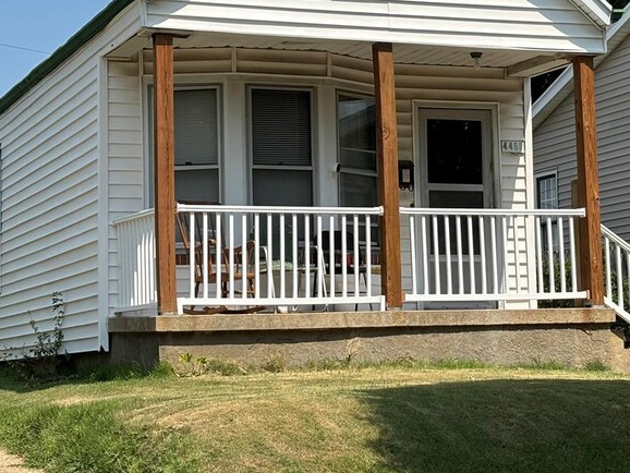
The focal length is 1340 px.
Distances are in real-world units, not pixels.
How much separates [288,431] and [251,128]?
6531 millimetres

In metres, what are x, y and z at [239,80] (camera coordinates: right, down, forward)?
(-0.91, -1.88, 16.07)

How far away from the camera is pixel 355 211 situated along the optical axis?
576 inches

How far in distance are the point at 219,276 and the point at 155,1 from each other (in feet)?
9.78

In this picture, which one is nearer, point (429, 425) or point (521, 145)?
point (429, 425)

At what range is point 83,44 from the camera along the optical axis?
16.5 meters

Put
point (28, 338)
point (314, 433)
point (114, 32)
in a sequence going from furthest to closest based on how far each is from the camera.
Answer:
point (28, 338) > point (114, 32) > point (314, 433)

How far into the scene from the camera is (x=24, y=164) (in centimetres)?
1931

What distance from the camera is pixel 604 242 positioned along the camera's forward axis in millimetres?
16326

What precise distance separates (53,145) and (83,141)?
4.74 feet

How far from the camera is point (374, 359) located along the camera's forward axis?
47.5 ft

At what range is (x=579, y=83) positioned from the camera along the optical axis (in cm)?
1559

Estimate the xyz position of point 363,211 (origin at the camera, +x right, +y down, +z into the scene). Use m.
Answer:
(0.53, -0.27, 14.69)

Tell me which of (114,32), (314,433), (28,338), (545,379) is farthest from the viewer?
(28,338)

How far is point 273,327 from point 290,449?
4.25 metres

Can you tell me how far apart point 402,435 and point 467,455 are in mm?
529

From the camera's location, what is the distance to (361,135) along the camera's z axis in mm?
16845

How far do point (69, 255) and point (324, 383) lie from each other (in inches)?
227

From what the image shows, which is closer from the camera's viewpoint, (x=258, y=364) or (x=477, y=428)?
(x=477, y=428)

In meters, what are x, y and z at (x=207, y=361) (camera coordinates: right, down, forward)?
(-1.10, 1.28, 13.95)

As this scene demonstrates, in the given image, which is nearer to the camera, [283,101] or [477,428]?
[477,428]

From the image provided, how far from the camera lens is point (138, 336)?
48.4 feet

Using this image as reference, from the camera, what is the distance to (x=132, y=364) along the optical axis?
48.6ft
